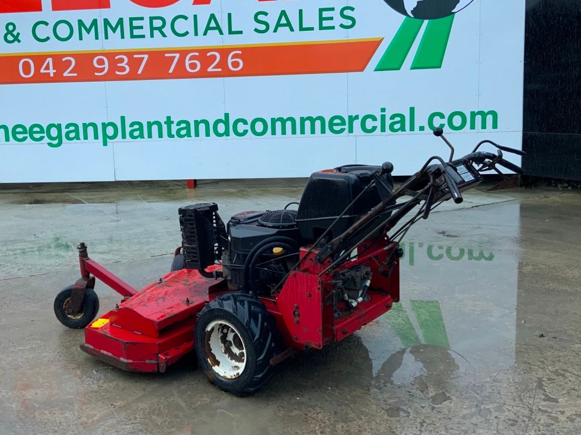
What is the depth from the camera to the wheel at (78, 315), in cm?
312.2
